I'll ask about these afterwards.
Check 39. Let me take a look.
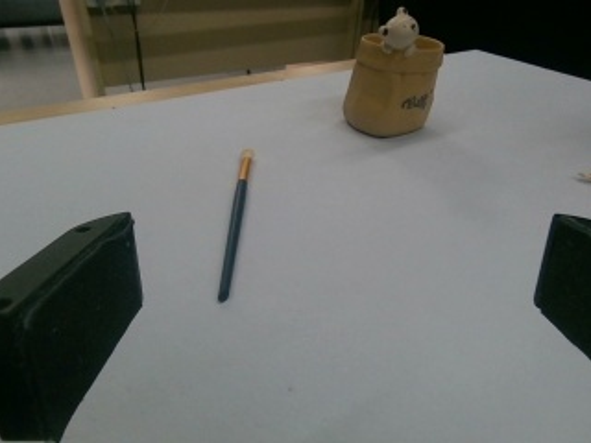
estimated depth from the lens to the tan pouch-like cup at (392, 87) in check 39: 13 inches
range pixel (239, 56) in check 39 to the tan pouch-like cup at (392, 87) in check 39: 58 inches
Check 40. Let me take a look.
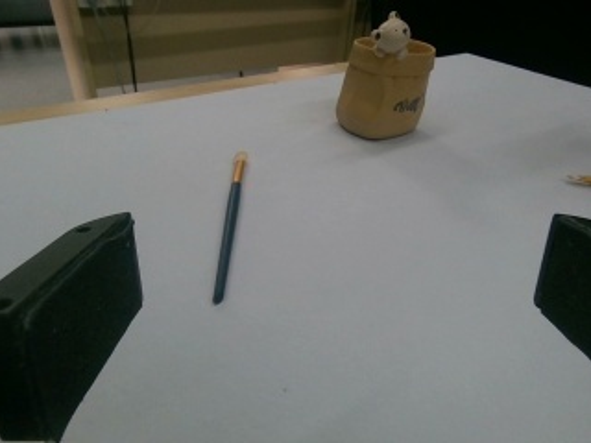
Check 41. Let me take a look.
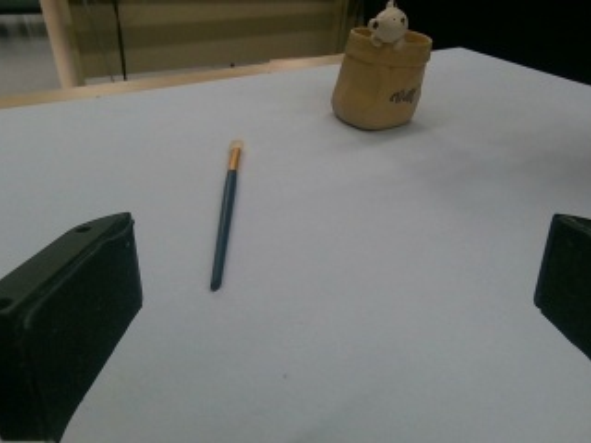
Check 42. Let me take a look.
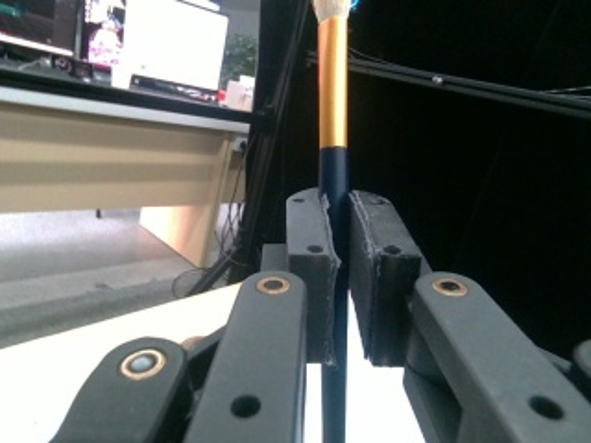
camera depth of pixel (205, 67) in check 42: 76 inches
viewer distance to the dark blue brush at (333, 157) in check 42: 4 inches
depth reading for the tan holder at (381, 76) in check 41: 14 inches
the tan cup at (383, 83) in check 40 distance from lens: 14 inches
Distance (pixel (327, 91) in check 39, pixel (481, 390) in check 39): 15 inches
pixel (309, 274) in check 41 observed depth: 8 inches
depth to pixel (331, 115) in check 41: 16 inches
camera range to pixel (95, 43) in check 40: 54 inches
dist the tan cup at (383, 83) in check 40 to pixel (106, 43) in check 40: 54 inches
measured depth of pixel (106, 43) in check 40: 55 inches
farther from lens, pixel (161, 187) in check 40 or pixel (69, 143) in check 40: pixel (69, 143) in check 40
